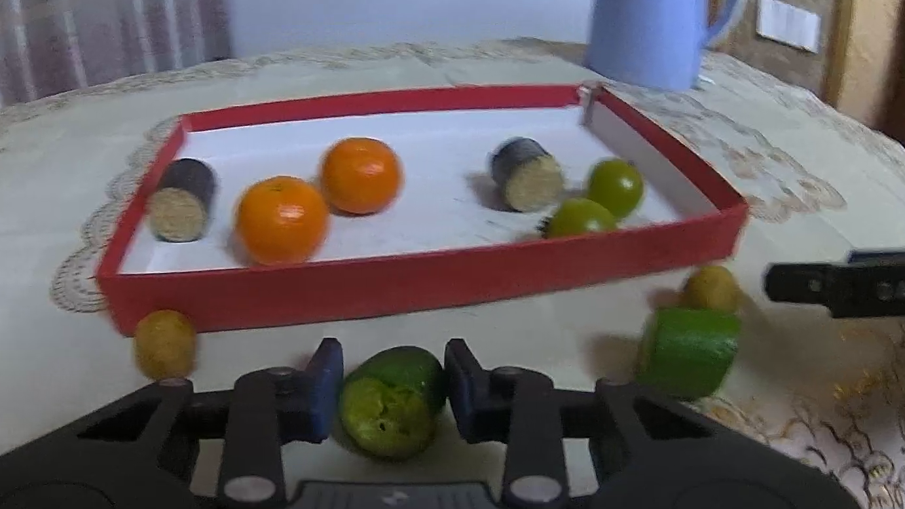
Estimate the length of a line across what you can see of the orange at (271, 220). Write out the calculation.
Real span ≈ 4.2 cm
Endpoints: (234, 220), (328, 220)
Span in the image = 328 − 234 = 94 px
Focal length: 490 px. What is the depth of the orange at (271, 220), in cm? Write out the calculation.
Depth = focal length × real span ÷ span in the image = 490 × 4.2 ÷ 94 = 21.9 cm
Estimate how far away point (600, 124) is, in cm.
34.8
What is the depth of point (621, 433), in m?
0.071
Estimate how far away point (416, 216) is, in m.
0.260
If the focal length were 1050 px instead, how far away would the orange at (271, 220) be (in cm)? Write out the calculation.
Depth = focal length × real span ÷ span in the image = 1050 × 4.2 ÷ 94 = 46.9 cm
